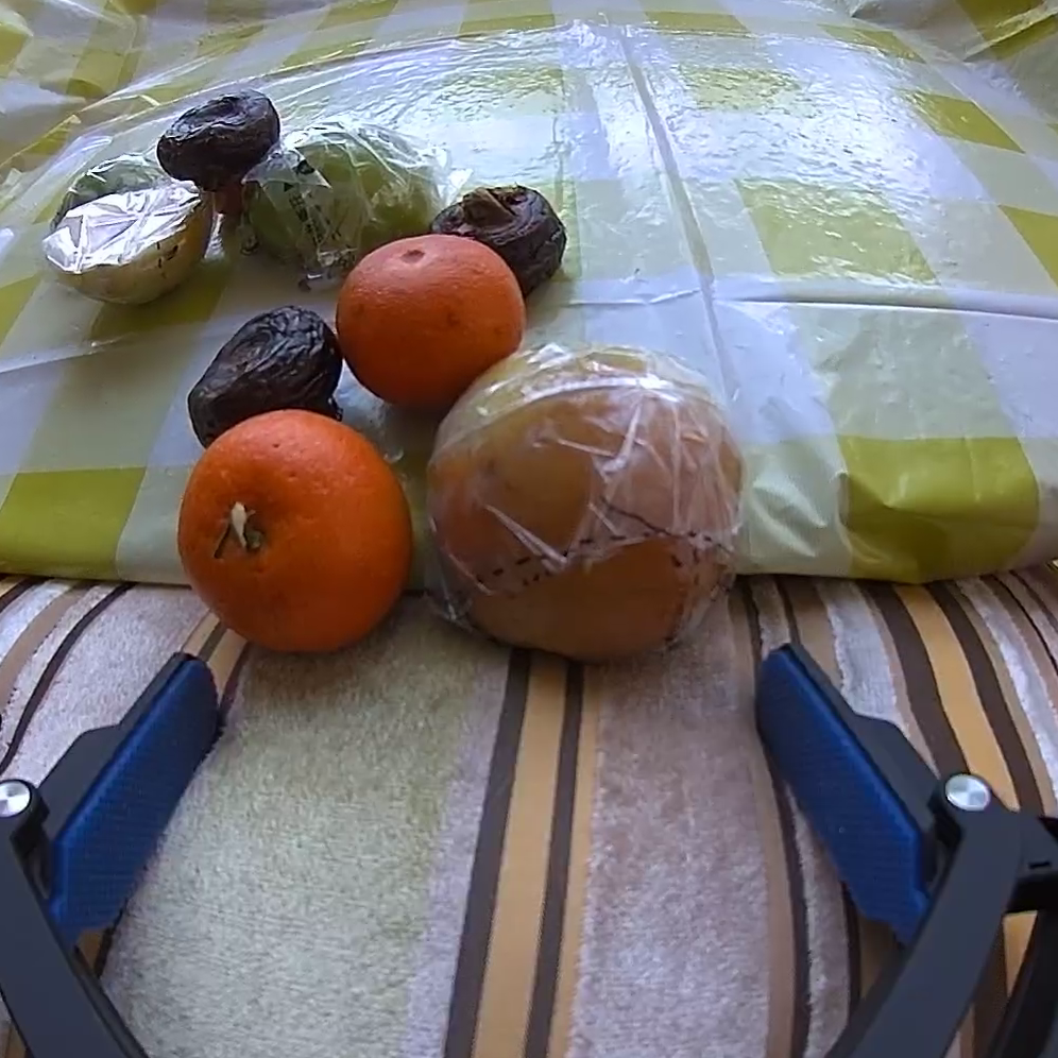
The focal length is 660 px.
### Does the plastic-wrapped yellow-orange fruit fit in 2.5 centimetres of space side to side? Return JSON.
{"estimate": false}

